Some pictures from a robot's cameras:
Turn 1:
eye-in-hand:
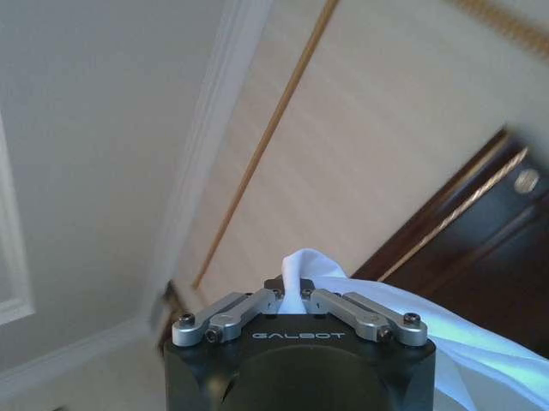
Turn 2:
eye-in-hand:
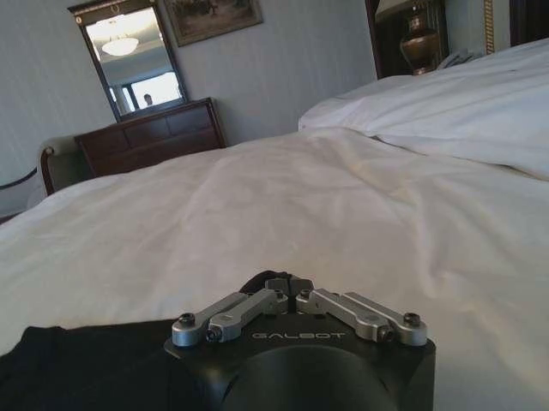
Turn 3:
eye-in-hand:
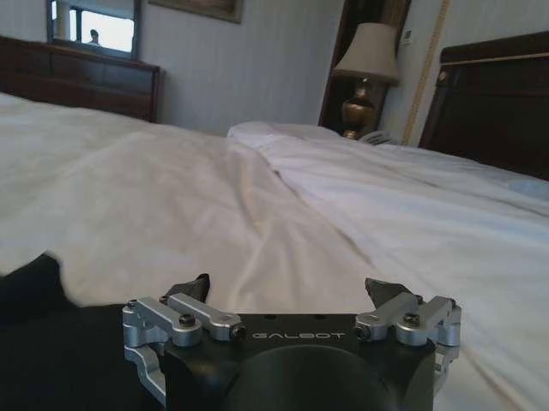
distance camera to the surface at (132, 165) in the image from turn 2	279.2 cm
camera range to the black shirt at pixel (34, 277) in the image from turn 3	22.5 cm
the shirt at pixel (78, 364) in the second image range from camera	23.0 cm
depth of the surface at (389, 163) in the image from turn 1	119.9 cm
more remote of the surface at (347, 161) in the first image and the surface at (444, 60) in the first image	the surface at (347, 161) in the first image
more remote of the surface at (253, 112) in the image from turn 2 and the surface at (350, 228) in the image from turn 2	the surface at (253, 112) in the image from turn 2
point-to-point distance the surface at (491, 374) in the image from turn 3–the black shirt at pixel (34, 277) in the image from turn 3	32.5 cm
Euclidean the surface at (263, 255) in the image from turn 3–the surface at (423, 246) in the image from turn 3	16.6 cm
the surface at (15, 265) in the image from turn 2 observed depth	49.5 cm
